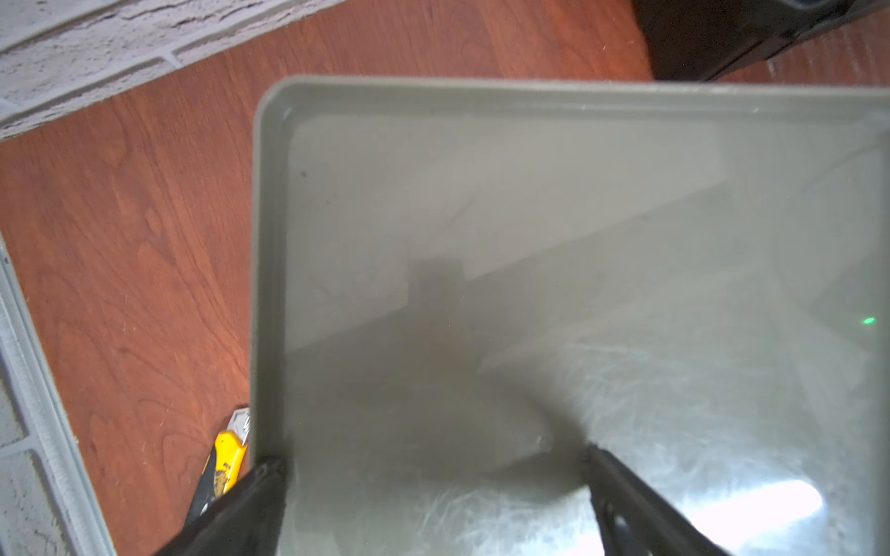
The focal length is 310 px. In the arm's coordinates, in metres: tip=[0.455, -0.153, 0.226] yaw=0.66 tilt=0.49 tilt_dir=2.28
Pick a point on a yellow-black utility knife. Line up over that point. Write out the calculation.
Yellow-black utility knife: pixel (218, 479)
Going straight down, the gripper lands at: (438, 453)
Offset right in the picture ≈ -0.213 m
Offset up in the picture ≈ -0.116 m
Picture right, in the arm's axes = (cos(yaw), sin(yaw)) = (cos(0.66), sin(0.66)) = (0.790, 0.613)
Picture up, in the arm's axes = (-sin(yaw), cos(yaw)) = (-0.613, 0.790)
Move = offset right * picture right + offset up * picture up = -0.213 * (0.790, 0.613) + (-0.116) * (-0.613, 0.790) = (-0.097, -0.222) m
Target = tip + move = (0.455, -0.153) + (-0.097, -0.222) = (0.358, -0.375) m
Length of the move = sqrt((-0.097)^2 + (-0.222)^2) = 0.242 m
Lined up to begin with (within 0.02 m)? 0.242 >= 0.02, so no
